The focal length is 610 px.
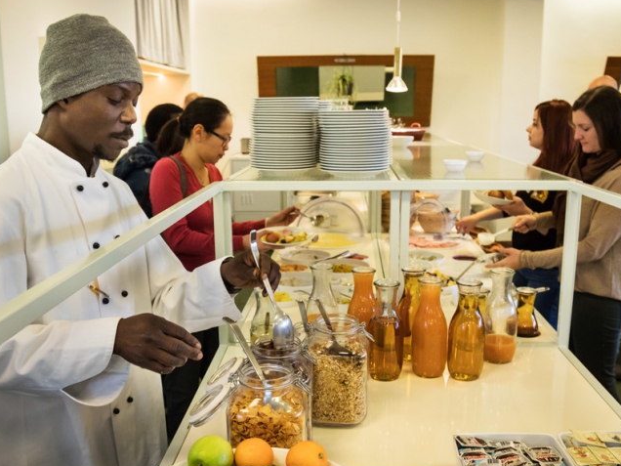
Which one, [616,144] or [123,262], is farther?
[616,144]

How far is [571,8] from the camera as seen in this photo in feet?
22.7

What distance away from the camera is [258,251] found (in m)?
1.35

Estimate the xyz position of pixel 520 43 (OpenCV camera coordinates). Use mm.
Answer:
(2166, -1952, 6419)

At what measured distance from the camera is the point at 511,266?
7.68 feet

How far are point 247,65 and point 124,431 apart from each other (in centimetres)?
608

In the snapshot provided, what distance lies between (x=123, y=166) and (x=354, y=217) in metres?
1.27

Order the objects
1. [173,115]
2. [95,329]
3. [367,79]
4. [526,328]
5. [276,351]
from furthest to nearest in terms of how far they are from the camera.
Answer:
[367,79], [173,115], [526,328], [276,351], [95,329]

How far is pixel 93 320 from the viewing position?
101 cm

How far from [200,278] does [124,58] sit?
52 cm

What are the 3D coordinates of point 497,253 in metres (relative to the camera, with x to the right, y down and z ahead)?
(0.85, 0.09, 2.81)

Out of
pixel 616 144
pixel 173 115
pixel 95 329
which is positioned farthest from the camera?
pixel 173 115

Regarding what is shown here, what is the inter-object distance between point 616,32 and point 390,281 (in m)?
6.81

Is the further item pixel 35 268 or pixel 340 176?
pixel 340 176

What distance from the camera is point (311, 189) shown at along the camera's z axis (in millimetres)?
1617

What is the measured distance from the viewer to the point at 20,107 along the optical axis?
10.6 feet

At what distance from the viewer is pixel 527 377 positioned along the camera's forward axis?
1490mm

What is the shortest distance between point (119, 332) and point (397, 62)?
3032 mm

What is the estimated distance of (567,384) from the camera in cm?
145

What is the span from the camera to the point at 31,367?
3.25ft

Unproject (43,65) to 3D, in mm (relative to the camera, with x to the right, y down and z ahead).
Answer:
(-566, -354, 1292)

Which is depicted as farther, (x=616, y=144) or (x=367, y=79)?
(x=367, y=79)

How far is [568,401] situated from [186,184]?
1.63m
